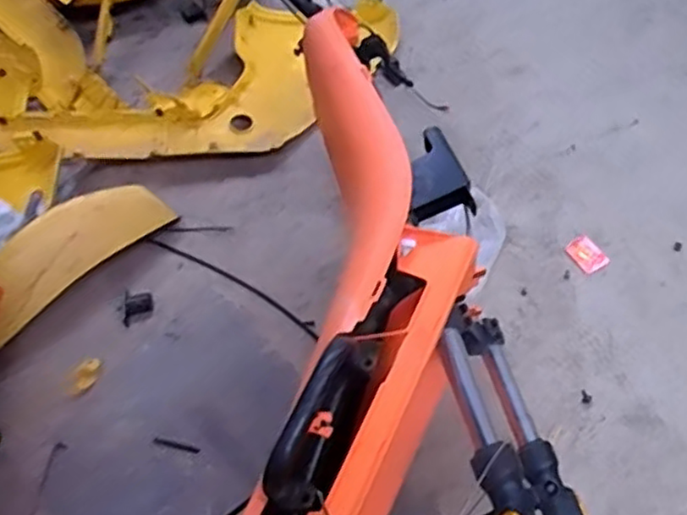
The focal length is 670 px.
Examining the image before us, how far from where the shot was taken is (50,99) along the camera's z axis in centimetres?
142.1

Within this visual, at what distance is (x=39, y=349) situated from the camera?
3.565 feet

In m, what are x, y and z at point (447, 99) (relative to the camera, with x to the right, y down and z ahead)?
(0.221, -0.331, 1.361)

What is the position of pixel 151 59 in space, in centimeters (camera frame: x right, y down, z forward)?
(-40.5, -43.3, 151.8)

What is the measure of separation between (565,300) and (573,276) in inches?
1.87

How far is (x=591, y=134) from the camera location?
126.3cm

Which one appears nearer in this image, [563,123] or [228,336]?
[228,336]

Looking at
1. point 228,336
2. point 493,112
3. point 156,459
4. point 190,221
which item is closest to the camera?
point 156,459

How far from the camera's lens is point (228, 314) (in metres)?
1.09

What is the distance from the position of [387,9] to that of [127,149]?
0.65m

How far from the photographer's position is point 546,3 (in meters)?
1.56

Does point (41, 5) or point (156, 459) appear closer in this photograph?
point (156, 459)

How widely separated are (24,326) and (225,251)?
30.2cm

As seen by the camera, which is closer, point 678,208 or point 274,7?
point 678,208

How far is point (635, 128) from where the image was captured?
1259mm

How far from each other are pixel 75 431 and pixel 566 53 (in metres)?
1.19

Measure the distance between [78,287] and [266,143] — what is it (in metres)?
0.41

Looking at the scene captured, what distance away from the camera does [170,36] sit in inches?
61.52

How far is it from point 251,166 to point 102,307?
358mm

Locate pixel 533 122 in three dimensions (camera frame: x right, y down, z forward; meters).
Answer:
(0.387, -0.276, 1.302)

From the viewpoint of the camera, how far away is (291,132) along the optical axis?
4.318 ft

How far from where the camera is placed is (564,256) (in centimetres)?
107.5

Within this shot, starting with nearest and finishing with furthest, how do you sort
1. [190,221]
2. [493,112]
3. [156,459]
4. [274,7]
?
1. [156,459]
2. [190,221]
3. [493,112]
4. [274,7]
